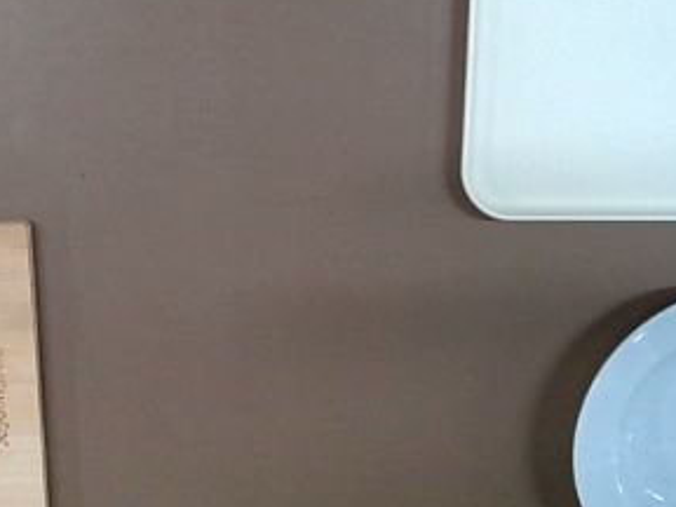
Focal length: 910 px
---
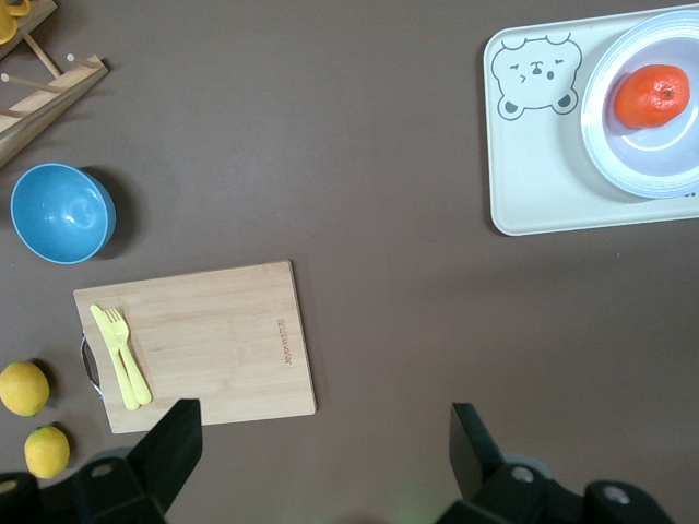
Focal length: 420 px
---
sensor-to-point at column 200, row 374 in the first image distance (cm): 62.5
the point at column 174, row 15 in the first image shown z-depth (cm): 57.8
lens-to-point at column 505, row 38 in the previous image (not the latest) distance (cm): 61.5
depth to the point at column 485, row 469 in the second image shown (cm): 11.4
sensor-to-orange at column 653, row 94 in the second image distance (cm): 50.1
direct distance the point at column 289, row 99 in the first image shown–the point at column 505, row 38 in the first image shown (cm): 14.6
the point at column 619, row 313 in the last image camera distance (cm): 60.2
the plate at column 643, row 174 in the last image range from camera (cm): 56.6
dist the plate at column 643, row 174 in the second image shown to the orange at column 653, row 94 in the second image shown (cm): 10.9
